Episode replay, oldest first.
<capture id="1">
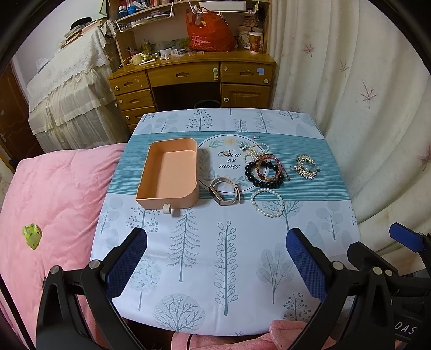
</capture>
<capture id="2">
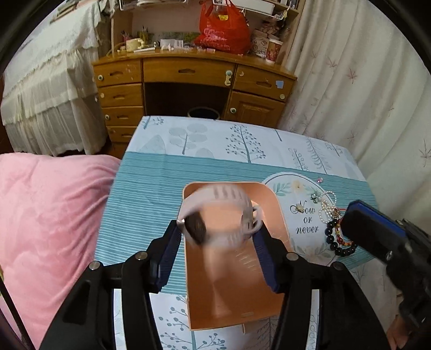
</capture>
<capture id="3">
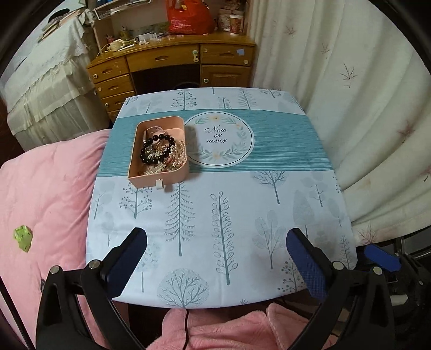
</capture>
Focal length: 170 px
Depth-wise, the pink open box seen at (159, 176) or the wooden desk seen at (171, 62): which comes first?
The pink open box.
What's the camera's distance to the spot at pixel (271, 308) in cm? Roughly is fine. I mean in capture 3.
20 cm.
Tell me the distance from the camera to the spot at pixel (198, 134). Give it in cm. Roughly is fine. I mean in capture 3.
43 cm.
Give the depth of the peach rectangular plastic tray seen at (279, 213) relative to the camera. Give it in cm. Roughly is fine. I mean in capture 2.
21 cm.
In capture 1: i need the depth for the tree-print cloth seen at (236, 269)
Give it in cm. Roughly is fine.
28 cm.
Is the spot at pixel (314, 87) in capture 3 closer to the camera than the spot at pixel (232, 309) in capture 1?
No.
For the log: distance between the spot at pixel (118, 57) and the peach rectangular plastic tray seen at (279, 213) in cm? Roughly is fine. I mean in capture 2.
102 cm.
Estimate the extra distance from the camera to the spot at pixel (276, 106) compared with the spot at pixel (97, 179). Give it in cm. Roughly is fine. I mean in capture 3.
14 cm.
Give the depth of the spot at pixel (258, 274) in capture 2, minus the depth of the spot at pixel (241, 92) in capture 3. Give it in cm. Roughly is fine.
-34 cm.
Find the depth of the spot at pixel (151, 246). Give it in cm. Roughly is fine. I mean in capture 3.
30 cm.
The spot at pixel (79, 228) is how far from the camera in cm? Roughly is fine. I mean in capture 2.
31 cm.
